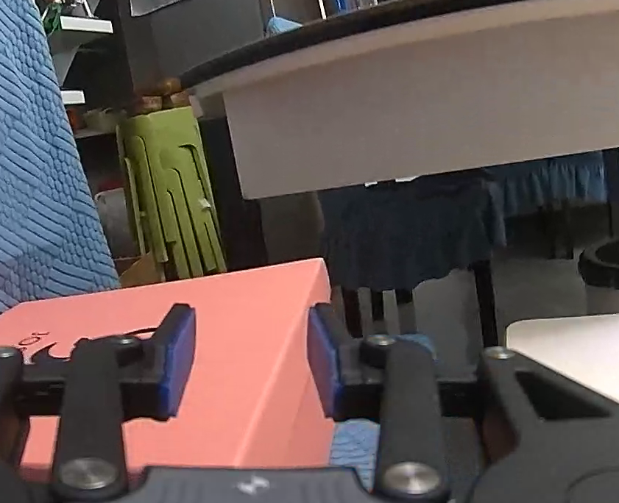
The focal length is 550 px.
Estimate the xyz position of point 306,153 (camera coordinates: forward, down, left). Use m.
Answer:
(0.666, -0.120, 0.003)

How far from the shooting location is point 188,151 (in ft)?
6.038

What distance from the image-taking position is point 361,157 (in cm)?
64.2

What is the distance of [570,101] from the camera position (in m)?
0.541

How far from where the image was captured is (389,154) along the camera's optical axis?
0.630 m

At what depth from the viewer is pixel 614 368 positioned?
39.6 centimetres

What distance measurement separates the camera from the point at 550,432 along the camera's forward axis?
0.067 metres

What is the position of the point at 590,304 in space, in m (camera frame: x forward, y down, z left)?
(1.003, 0.118, -0.567)

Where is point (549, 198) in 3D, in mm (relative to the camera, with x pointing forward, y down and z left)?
(1786, -166, -840)

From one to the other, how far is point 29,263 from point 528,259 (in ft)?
5.577

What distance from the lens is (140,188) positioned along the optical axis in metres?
1.818

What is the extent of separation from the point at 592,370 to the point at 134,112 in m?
1.715

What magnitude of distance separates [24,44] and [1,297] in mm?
303

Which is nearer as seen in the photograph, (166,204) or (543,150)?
(543,150)

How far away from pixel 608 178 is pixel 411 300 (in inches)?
29.58

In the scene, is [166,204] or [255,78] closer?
[255,78]

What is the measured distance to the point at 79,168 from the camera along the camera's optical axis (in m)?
0.609

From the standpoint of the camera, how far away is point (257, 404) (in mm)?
247

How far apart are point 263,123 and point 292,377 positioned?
17.35 inches

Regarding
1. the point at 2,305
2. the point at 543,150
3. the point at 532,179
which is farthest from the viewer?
the point at 532,179

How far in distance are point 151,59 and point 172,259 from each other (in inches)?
32.52

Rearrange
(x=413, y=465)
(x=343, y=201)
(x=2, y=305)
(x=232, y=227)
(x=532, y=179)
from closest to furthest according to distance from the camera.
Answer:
(x=413, y=465), (x=2, y=305), (x=232, y=227), (x=343, y=201), (x=532, y=179)

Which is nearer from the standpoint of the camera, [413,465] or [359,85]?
[413,465]
